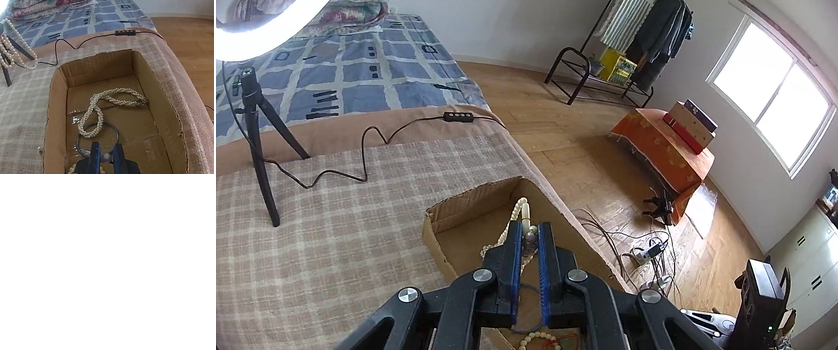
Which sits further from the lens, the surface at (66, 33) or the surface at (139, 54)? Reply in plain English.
Of the surface at (139, 54) and the surface at (66, 33), the more distant from the viewpoint is the surface at (66, 33).
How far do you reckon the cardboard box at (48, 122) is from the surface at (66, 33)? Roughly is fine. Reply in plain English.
The real-world distance between the cardboard box at (48, 122) and the surface at (66, 33) is approximately 547 mm.
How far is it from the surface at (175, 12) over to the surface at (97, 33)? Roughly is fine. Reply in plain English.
Measured point to point, the surface at (175, 12) and the surface at (97, 33) are 1397 mm apart.
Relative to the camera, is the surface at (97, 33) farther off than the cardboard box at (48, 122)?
Yep.
